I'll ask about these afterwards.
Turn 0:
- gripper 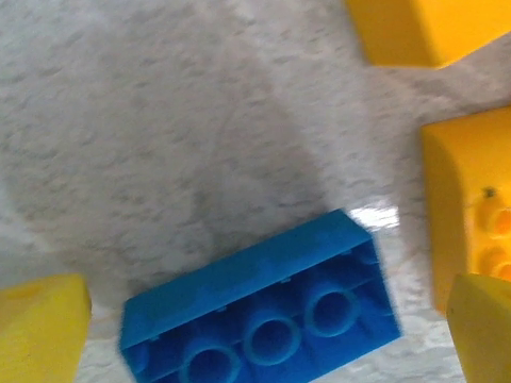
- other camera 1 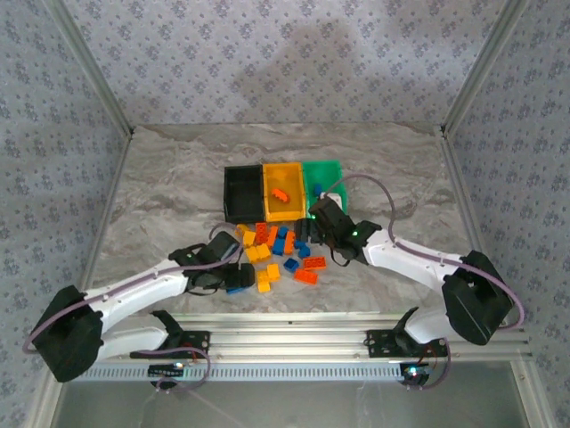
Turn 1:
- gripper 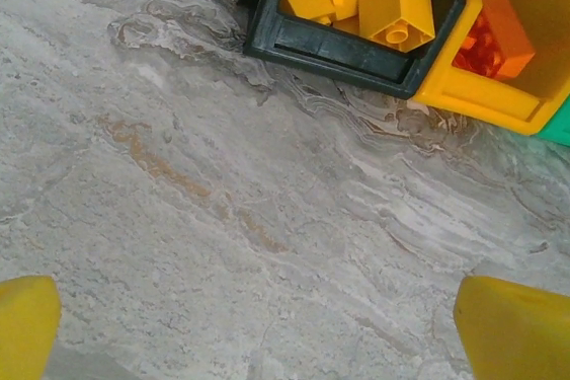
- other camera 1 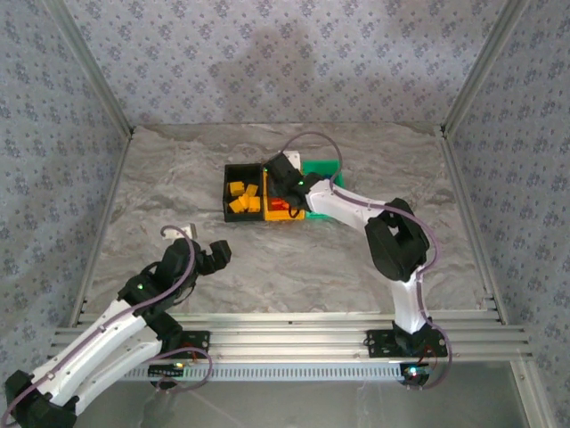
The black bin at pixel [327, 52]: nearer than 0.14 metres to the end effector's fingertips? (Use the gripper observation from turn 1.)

No.

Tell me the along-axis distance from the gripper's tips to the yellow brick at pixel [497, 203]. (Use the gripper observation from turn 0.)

0.024 metres more.

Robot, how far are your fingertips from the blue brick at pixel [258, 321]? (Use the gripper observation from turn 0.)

I'd put it at 0.010 metres.

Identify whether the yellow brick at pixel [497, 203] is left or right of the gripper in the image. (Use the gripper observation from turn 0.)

Hmm, right.

